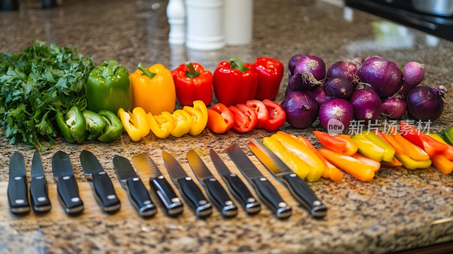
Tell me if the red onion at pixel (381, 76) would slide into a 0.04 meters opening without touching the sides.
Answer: No
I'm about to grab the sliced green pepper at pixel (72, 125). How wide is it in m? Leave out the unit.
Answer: 0.05
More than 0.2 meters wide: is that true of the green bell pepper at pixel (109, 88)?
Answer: No
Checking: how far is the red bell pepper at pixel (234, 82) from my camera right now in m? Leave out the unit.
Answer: 1.54
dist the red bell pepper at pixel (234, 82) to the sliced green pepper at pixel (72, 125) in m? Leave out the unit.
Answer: 0.34
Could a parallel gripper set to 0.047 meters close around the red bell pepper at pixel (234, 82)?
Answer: No
